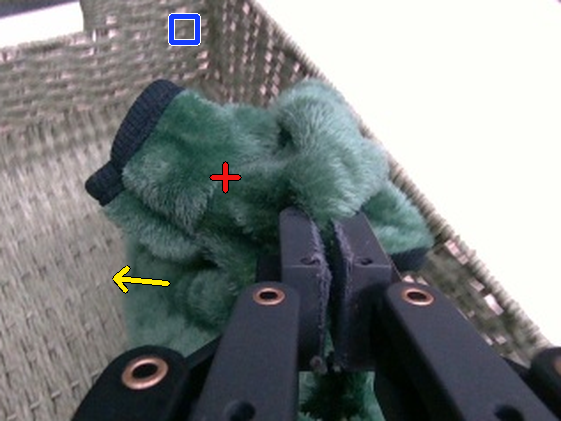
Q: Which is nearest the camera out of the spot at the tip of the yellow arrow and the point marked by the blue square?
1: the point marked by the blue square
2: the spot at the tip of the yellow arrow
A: 2: the spot at the tip of the yellow arrow
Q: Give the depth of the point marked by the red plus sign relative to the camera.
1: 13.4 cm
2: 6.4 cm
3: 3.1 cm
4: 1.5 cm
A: 1: 13.4 cm
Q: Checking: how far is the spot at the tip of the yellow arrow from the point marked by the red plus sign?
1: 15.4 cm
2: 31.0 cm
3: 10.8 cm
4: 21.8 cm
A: 1: 15.4 cm
